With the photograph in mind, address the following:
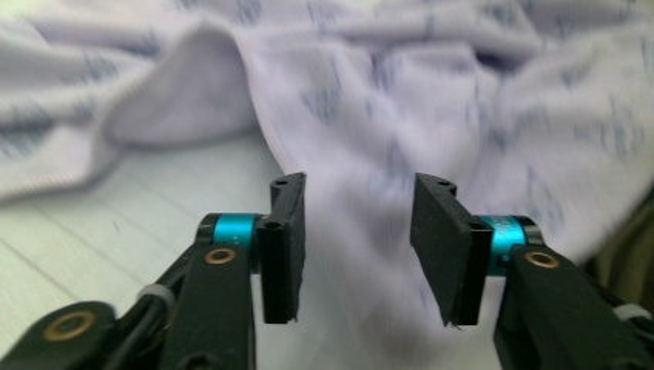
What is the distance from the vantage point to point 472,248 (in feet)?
0.238

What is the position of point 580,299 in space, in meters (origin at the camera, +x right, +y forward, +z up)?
(0.046, 0.060, -0.021)

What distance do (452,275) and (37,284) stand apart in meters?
0.178

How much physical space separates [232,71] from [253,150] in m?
0.047

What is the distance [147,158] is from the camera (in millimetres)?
190

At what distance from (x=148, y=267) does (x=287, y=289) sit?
112 millimetres

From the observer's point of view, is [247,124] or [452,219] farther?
[247,124]

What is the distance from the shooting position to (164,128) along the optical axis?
0.647 ft

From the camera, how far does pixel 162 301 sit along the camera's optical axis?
0.213ft

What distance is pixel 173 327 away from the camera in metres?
0.054

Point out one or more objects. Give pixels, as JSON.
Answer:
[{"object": "cloth", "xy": [431, 116]}]

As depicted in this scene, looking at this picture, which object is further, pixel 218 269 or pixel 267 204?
pixel 267 204

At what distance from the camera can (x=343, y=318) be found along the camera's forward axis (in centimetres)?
14.8

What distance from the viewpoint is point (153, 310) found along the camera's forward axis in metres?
0.062

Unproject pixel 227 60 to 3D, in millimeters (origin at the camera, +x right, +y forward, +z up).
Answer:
(-57, 192, 72)

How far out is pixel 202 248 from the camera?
0.246 ft

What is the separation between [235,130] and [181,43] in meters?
0.055

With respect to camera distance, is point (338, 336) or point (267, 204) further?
point (267, 204)
